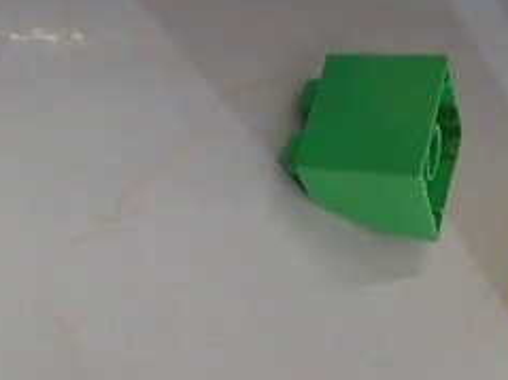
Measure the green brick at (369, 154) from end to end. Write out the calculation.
True size: about 3.9 cm
Edge pixels: (355, 222), (392, 54)
Size in the image = sqrt((392 - 355)^2 + (222 - 54)^2) = 172 px
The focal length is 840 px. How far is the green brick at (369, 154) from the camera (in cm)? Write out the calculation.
Distance from the camera = focal length * true size / size in the image = 840 * 3.9 / 172 = 19.0 cm
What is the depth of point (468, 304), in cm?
21.3
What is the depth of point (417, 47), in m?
0.224
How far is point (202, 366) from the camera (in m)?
0.182
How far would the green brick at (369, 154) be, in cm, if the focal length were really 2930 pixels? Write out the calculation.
Distance from the camera = focal length * true size / size in the image = 2930 * 3.9 / 172 = 66.4 cm
